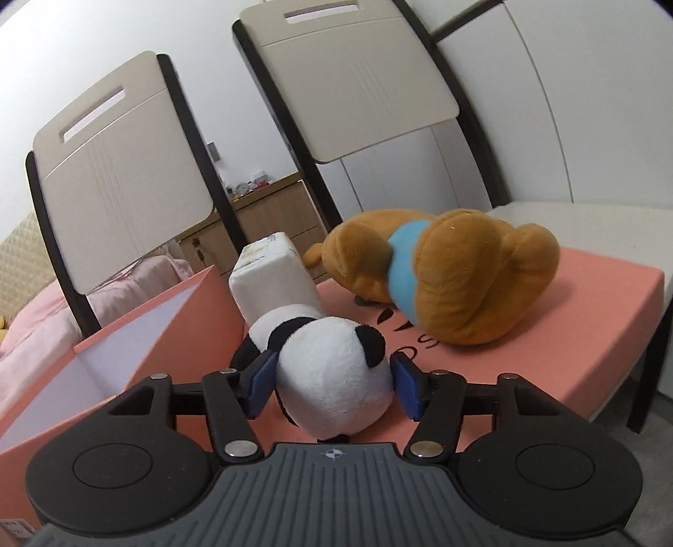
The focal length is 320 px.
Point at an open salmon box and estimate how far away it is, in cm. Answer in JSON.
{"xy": [139, 336], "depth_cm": 39.8}
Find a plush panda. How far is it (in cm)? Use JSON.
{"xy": [332, 378], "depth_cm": 12.3}
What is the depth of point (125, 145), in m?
0.381
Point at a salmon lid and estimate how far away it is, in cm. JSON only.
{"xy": [589, 319], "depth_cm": 13.9}
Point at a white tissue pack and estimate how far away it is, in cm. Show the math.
Pixel: (274, 274)
Edges: (236, 302), (307, 271)
Apparent size = √((307 − 236)² + (302 − 271)²) = 77 px
Real size ≈ 5.7 cm
Depth = focal length × real size / apparent size = 320 × 5.7 / 77 = 23.7 cm
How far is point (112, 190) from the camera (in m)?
0.389
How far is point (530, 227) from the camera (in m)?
0.146
